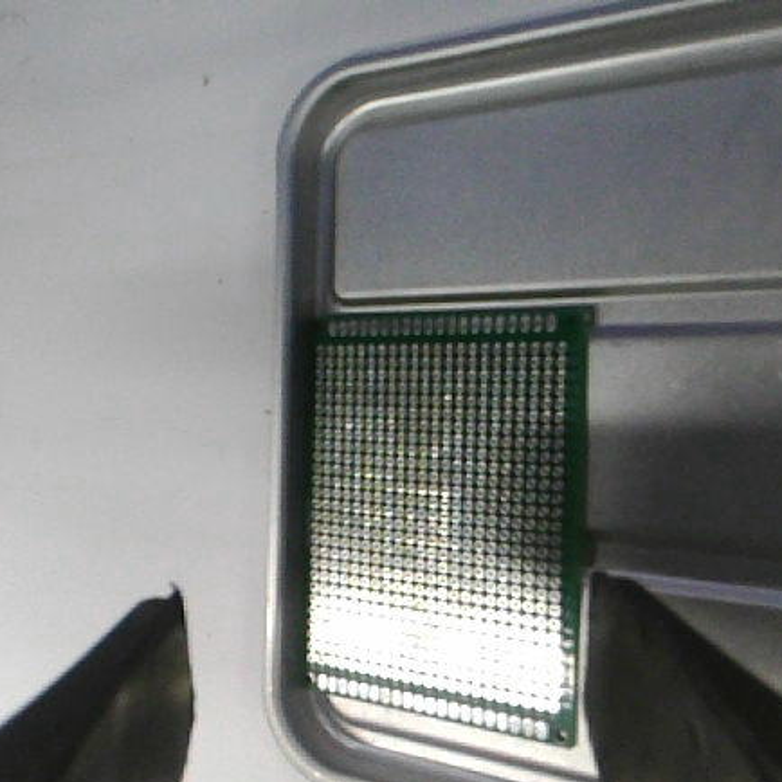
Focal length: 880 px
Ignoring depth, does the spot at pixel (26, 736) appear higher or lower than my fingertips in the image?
Lower
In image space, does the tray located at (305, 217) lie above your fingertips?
Yes
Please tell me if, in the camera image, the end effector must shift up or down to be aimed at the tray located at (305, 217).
Up
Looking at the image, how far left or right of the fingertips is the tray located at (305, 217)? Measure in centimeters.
Left: 1.7 cm
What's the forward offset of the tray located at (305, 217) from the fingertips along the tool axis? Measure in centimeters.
9.2 cm
